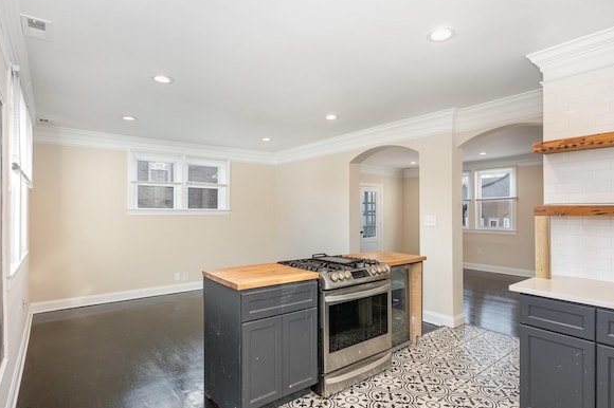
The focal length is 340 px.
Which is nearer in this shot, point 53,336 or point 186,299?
point 53,336

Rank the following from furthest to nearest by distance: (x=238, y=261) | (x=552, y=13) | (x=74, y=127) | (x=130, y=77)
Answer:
(x=238, y=261) > (x=74, y=127) > (x=130, y=77) > (x=552, y=13)

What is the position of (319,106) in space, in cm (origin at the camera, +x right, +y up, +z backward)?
(14, 114, -395)

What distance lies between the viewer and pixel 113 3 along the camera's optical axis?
80.6 inches

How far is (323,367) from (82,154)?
16.0ft

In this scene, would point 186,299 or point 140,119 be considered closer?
point 140,119

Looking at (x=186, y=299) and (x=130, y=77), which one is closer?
(x=130, y=77)

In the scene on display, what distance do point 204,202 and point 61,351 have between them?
335cm

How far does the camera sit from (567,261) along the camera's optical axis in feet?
8.40

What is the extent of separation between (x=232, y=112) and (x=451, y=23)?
2.75 meters

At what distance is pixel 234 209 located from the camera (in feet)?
22.0

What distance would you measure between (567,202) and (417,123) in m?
2.19

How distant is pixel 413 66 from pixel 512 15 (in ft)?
2.75

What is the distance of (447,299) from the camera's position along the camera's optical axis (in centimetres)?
411

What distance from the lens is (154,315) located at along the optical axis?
4.70 metres

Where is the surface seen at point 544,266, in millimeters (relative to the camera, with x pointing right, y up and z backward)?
(1809, -479, -2516)

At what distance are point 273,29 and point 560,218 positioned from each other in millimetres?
2589

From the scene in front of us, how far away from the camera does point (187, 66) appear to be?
2.90 meters

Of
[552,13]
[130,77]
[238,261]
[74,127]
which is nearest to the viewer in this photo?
[552,13]

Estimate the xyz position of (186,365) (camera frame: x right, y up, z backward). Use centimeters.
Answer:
(-112, -151, -318)

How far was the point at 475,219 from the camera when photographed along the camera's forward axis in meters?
8.04

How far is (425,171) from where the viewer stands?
437cm

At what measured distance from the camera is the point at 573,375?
1.95 meters
